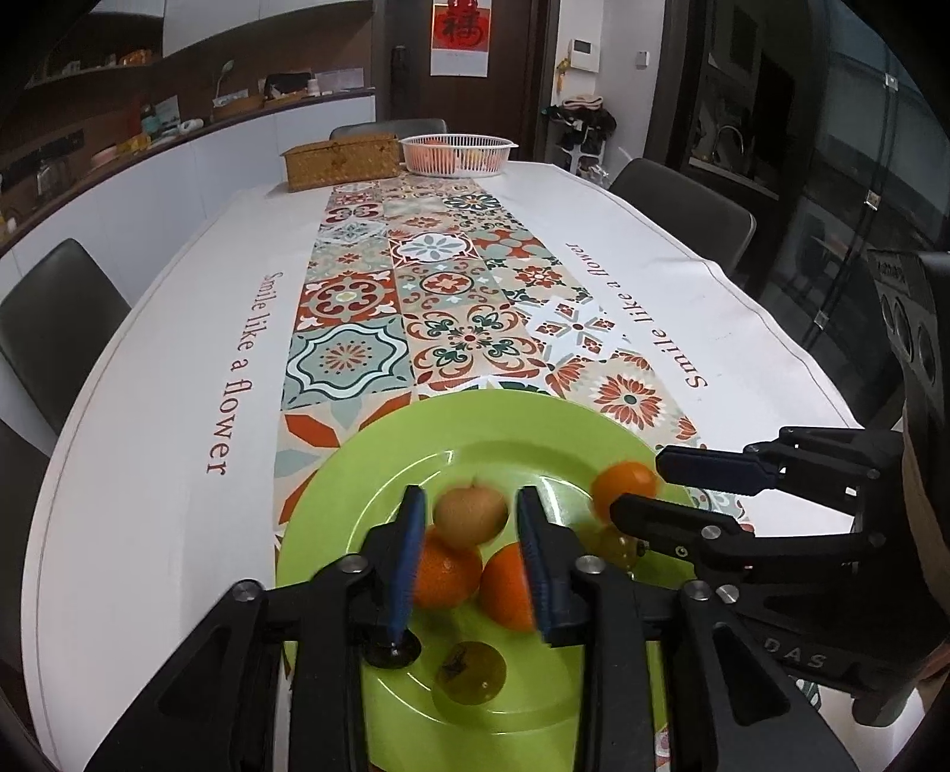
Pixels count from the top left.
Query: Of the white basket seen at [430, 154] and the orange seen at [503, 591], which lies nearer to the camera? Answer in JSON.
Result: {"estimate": "orange"}
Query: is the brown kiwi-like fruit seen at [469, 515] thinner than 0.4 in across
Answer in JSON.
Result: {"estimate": false}
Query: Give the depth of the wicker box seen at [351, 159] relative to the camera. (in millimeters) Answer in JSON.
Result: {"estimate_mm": 619}
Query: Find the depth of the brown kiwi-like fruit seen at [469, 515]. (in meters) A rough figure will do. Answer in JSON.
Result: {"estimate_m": 0.11}
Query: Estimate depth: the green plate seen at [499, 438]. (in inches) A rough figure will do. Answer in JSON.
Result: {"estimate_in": 8}
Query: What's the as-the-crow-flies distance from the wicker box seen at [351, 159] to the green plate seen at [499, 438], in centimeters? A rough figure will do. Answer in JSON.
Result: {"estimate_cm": 73}
